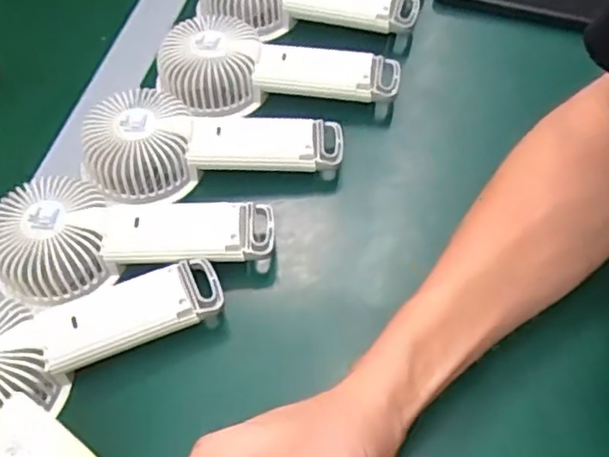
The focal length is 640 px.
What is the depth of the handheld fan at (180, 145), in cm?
43.8
